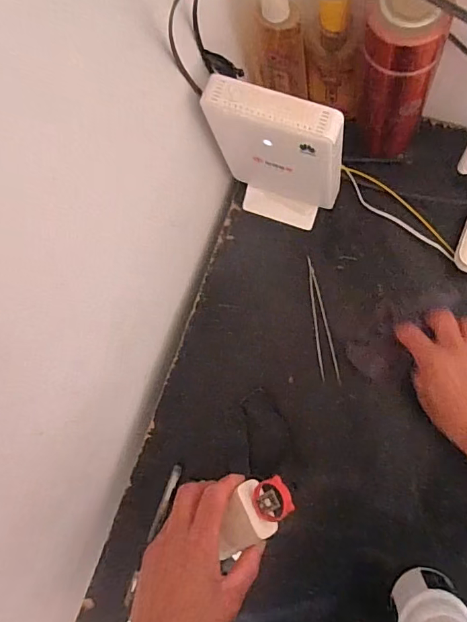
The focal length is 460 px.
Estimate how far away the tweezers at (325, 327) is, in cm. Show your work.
Opposite edges: (307, 256), (340, 382)
Real size across the view ≈ 14.6 cm
Size in the image = √((340 - 307)² + (382 - 256)²) = 130 px
Distance from the camera = focal length · real size / size in the image = 460 · 14.6 / 130 = 51.7 cm
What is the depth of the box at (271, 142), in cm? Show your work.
Opposite edges: (200, 106), (342, 150)
Real size across the view ≈ 14.6 cm
Size in the image = √((342 - 200)² + (150 - 106)²) = 149 px
Distance from the camera = focal length · real size / size in the image = 460 · 14.6 / 149 = 45.1 cm
